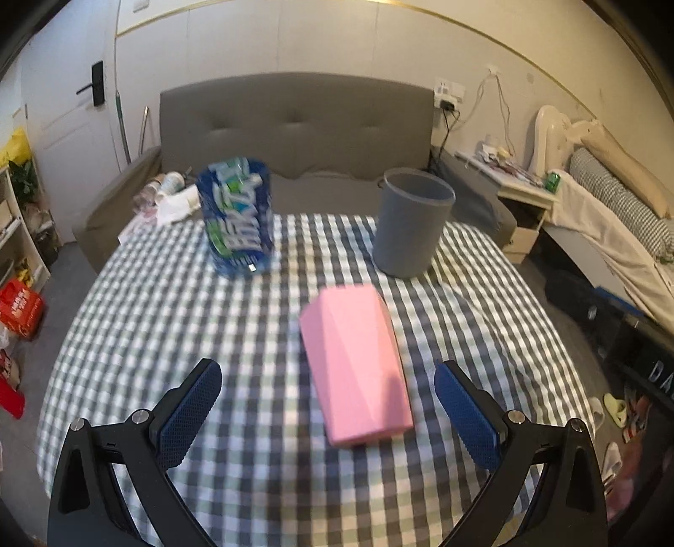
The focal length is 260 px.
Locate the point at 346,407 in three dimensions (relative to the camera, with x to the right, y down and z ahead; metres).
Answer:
(0.011, 0.065, 0.130)

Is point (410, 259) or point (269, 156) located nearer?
point (410, 259)

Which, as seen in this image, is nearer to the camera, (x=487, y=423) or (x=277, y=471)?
(x=487, y=423)

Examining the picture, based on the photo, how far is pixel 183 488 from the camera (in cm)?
11.4

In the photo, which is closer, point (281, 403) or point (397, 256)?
point (281, 403)

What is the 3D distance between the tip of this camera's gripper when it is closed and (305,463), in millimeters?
83

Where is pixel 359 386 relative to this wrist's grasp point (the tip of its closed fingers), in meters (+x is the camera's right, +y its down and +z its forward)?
(0.018, 0.019, 0.004)

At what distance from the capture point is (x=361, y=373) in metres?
0.14

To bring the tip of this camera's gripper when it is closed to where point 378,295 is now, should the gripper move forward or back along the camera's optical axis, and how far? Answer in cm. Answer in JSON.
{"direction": "forward", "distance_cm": 4.2}

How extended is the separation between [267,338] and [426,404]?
0.460 ft

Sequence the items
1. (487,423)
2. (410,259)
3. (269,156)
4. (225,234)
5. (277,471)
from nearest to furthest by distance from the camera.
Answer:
(487,423)
(277,471)
(225,234)
(410,259)
(269,156)

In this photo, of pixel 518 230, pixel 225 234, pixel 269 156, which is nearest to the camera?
pixel 225 234

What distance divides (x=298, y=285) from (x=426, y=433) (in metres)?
0.18

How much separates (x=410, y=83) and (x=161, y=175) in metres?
1.13

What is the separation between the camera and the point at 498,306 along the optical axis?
0.829ft

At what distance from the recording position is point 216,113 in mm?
775

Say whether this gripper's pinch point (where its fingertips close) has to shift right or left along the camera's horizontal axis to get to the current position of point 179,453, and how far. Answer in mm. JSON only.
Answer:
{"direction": "left", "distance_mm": 48}

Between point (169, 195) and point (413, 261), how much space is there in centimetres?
87.9

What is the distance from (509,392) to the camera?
6.88 inches

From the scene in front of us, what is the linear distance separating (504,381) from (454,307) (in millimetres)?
96

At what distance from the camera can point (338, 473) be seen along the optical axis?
0.14 meters

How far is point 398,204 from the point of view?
0.697 feet

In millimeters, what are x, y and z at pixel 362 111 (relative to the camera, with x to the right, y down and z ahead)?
(139, -688, 833)

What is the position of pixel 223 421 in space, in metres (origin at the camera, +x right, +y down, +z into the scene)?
(-0.074, 0.095, 0.156)

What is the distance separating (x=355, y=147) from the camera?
917 mm

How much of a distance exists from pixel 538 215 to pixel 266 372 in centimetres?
148.4

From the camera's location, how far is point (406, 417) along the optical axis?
126 mm
